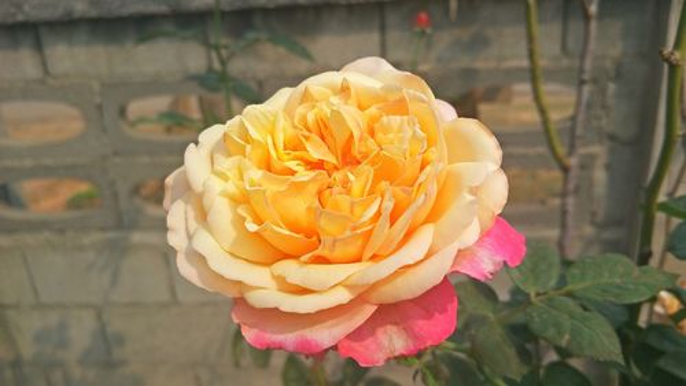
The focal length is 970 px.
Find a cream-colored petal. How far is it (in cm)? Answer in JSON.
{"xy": [301, 298], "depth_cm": 28.8}
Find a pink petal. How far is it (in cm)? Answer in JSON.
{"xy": [299, 326], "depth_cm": 29.2}
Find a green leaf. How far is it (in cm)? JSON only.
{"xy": [615, 279], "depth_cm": 38.8}
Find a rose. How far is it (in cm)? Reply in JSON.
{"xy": [343, 214], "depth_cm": 29.0}
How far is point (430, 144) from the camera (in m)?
0.308
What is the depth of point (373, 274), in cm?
28.4
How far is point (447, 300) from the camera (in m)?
0.299
